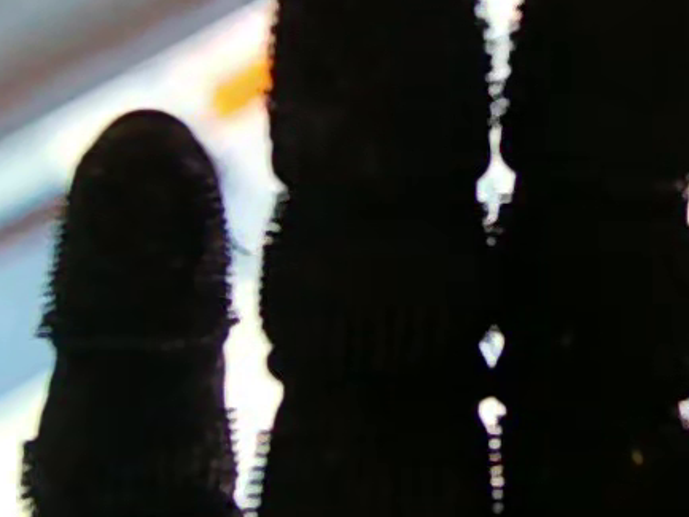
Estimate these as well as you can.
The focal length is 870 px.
### how far between the spot at 11,225 and the spot at 108,53
I need it in mm. Reply in plain English.
Approximately 116 millimetres.

### Looking at this photo, what's the depth of the spot at 108,53, in mm? Reply in plain English.
Depth: 570 millimetres.

### How far does the spot at 11,225 lie from the point of view of this shot, in mm? Reply in plain English.
It's 565 millimetres away.

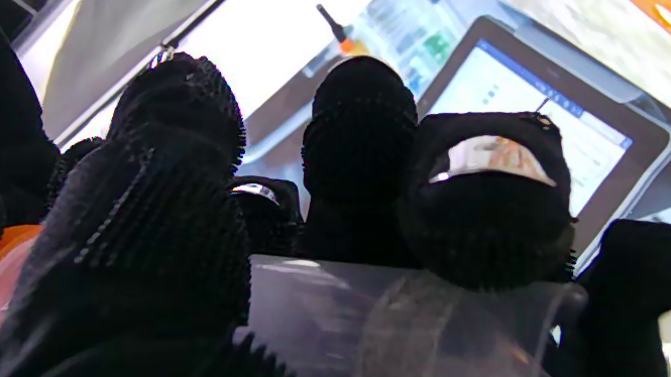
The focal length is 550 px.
### how far between the spot at 535,56 and the spot at 252,1
I need it in mm. Reply in plain English.
Approximately 844 millimetres.

### Looking at this photo, what's the depth of the spot at 229,73, in mm? Reply in plain English.
Depth: 1318 millimetres.

### How far does the spot at 252,1 lie from the point of view of this shot, in mm? Reply in plain English.
It's 1439 millimetres away.

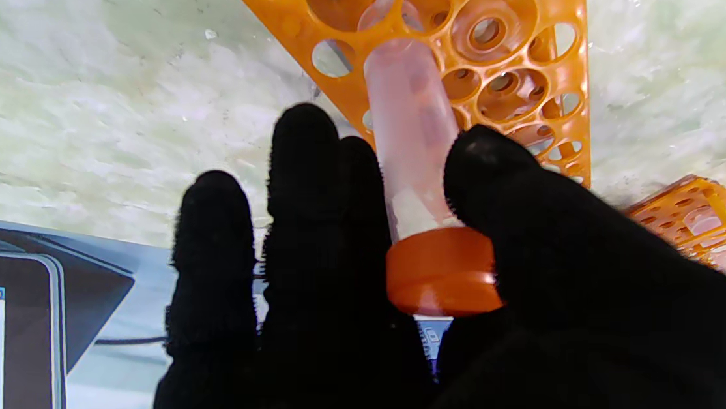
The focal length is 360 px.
### how far between the spot at 413,123 and the orange cap @ 442,279
I need it in mm. Reply in plain English.
Approximately 54 millimetres.

### Looking at this photo, what's the depth of the spot at 275,45, in mm? Reply in plain English.
Depth: 187 millimetres.

### How far does the orange cap @ 442,279 lie from the point of view of this shot, in mm? Reply in plain English.
It's 83 millimetres away.

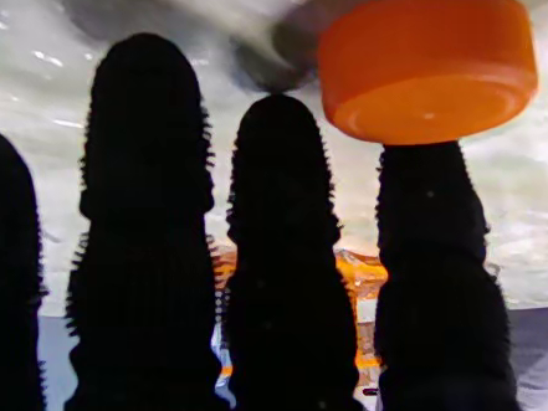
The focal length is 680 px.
### how far between the spot at 275,18 and the orange cap @ 428,61
I need it in mm. Reply in plain English.
Approximately 25 millimetres.

### Looking at this photo, what's the depth of the orange cap @ 428,61, in mm? Reply in plain English.
Depth: 93 millimetres.

### How far does the spot at 522,221 lie from the point of view of this shot, in mm? Reply in plain English.
It's 277 millimetres away.

